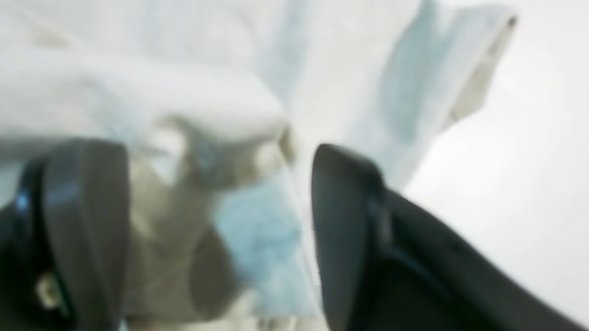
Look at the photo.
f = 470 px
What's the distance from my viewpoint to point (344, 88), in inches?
5.8 inches
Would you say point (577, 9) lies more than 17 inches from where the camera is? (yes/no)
no
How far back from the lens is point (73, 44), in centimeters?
12.4 centimeters
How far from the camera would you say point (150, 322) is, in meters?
0.126 meters
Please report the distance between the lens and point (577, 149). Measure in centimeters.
18.9 centimeters
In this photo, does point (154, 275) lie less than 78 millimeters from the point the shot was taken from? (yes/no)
no
